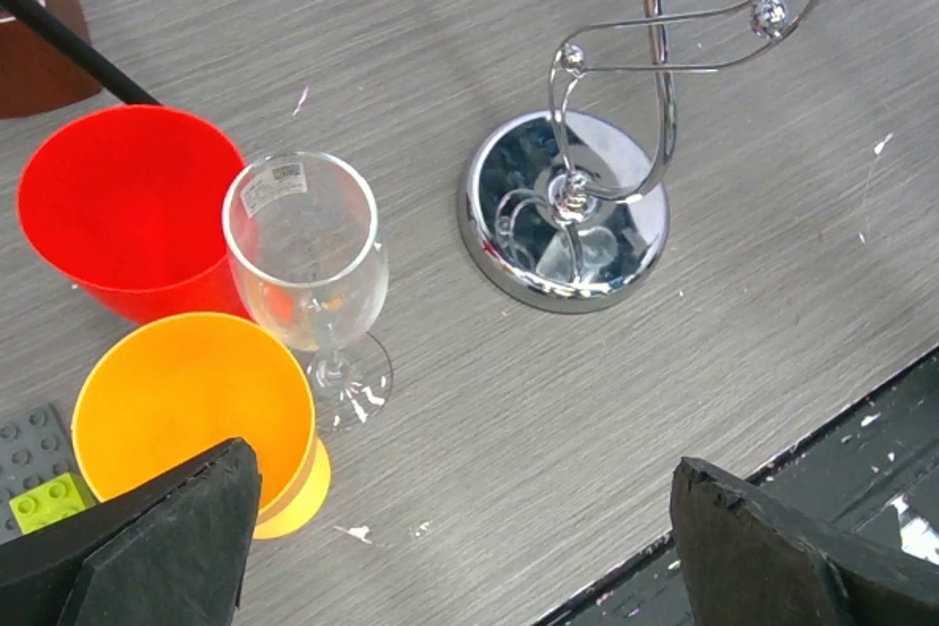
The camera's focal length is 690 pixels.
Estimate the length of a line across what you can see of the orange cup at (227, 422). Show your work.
Actual size ≈ 8.6 cm
Edges: (83, 387), (322, 446)
Size in pixels = √((322 - 83)² + (446 - 387)²) = 246 px
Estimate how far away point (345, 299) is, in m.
0.23
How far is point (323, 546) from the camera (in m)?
0.40
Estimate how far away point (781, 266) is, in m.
0.49
